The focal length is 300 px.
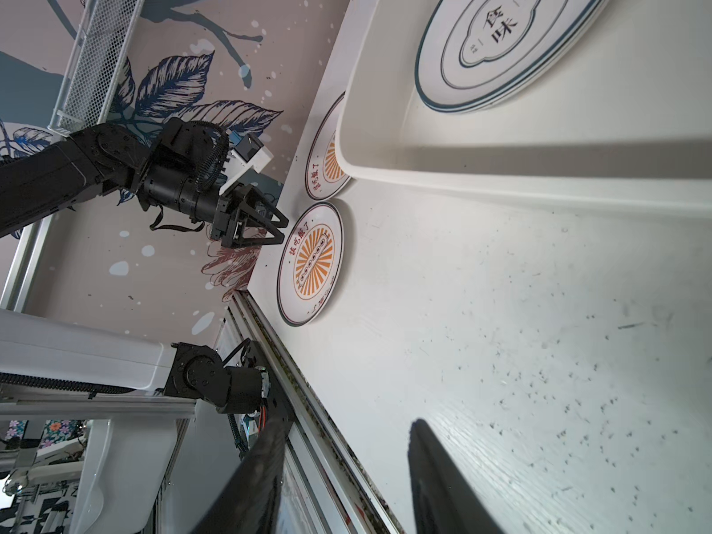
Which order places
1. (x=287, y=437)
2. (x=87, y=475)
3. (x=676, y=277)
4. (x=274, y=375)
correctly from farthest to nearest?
(x=87, y=475), (x=274, y=375), (x=287, y=437), (x=676, y=277)

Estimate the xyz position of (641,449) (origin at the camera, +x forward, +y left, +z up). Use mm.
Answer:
(161, -146, -88)

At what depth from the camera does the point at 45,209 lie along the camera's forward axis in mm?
328

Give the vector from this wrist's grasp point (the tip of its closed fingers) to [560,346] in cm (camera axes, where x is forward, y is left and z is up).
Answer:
(10.3, -13.5, 0.2)

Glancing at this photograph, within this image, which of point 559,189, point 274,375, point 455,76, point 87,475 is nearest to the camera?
point 559,189

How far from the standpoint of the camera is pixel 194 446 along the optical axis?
25.84 inches

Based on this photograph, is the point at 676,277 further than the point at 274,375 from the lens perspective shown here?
No

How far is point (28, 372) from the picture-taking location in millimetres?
298

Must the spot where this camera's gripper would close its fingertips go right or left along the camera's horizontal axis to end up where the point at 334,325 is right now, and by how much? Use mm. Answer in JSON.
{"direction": "left", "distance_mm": 24}

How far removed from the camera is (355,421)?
31.9 centimetres

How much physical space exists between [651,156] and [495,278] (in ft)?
0.367

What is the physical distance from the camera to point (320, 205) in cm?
46.2

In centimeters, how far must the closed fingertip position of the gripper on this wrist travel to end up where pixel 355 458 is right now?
25.3

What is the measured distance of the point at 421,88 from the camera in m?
0.314

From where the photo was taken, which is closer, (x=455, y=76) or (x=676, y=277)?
(x=676, y=277)

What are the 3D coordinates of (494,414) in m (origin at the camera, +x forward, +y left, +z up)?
(0.218, -0.098, -0.098)

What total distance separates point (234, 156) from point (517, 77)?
1.158 feet

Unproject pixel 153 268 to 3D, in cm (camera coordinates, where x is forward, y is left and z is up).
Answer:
(62.2, 43.3, -0.2)

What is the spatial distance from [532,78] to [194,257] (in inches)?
26.17

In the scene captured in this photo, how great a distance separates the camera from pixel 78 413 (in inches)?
23.13

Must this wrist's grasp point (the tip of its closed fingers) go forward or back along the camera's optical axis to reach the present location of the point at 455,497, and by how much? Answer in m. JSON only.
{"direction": "back", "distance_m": 0.029}

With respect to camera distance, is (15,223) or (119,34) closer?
(15,223)

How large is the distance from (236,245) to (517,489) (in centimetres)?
40.7

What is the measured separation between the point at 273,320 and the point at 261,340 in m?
0.048

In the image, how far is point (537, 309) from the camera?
213 mm

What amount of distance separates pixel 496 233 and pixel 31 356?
469mm

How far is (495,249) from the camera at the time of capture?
0.807 feet
